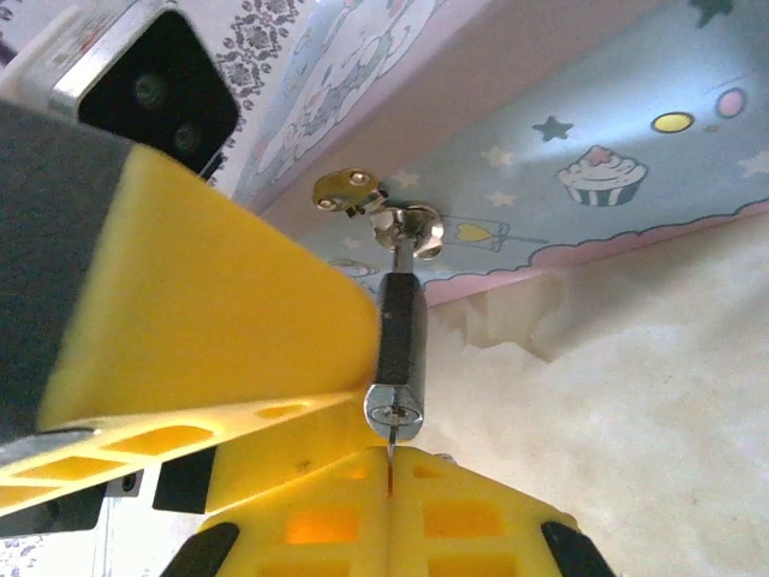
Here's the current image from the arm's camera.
Prompt: Am I, at my fingertips, closer than 3 centimetres to the key @ x=391, y=460? Answer yes or no.
Response: Yes

